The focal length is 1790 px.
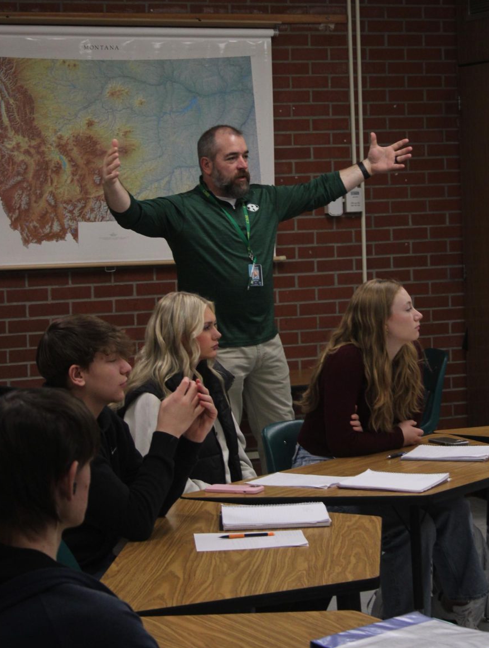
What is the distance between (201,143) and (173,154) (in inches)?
48.6

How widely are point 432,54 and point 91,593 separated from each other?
8.57 meters

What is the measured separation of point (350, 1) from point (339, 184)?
1.86 metres

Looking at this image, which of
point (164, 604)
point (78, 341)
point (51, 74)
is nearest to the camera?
point (164, 604)

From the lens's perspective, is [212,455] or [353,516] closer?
[353,516]

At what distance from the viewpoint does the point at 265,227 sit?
8.50 m

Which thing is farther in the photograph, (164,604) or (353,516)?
(353,516)

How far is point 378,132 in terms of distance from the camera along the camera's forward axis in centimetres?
1037

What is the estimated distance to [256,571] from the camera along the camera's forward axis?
3737mm

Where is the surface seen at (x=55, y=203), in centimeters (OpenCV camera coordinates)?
(-100, -64, 940)

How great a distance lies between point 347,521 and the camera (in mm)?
4503

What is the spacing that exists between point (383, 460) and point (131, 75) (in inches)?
164

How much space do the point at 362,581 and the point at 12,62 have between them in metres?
6.13

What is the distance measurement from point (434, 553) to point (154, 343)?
1.17m

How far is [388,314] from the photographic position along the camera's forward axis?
656 centimetres

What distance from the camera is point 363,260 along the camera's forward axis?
33.8 feet

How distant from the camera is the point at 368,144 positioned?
10366 mm

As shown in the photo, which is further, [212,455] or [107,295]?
[107,295]

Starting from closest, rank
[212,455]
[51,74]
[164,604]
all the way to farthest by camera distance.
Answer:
[164,604] → [212,455] → [51,74]

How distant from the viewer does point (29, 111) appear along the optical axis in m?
9.32

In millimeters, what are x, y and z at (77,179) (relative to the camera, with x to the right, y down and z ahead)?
(-885, -766, 9449)

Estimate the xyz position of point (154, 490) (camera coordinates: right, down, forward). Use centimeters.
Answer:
(-22, 40, 431)

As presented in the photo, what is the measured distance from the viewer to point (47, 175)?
9.37m
